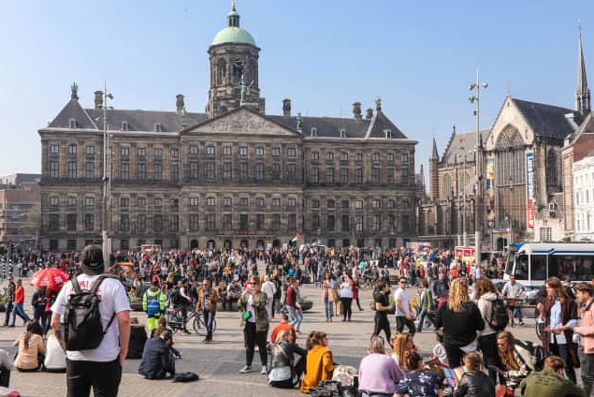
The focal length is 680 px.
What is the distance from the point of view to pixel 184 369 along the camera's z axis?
13017 millimetres

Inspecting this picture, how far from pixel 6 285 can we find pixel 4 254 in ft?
97.7

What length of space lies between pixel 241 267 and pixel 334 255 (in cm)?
1662

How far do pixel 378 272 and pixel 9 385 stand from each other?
31.5 meters

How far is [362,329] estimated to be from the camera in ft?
69.7

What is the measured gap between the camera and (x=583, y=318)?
10332 mm

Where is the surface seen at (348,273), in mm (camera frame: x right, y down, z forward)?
(2267, 3379, 30706)

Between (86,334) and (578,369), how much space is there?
9862mm

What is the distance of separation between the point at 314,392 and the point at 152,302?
329 inches

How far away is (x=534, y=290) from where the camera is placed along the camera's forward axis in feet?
96.9

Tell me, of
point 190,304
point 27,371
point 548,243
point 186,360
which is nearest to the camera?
point 27,371

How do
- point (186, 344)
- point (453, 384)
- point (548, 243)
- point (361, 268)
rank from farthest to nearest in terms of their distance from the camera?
point (361, 268) → point (548, 243) → point (186, 344) → point (453, 384)

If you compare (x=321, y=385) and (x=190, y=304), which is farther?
(x=190, y=304)

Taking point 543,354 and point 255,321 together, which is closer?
point 543,354

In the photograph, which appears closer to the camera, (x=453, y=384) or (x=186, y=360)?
(x=453, y=384)

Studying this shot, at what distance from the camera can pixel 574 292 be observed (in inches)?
837

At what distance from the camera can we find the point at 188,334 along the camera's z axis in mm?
19546

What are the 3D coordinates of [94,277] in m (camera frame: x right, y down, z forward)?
(-1.82, 0.71, 5.97)

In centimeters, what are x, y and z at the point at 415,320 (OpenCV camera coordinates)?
(374, 388, 2189)

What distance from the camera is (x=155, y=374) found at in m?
11.5

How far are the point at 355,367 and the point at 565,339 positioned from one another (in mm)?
4042

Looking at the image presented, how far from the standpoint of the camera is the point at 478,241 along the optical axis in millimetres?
38419

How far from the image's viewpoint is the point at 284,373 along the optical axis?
36.5 feet
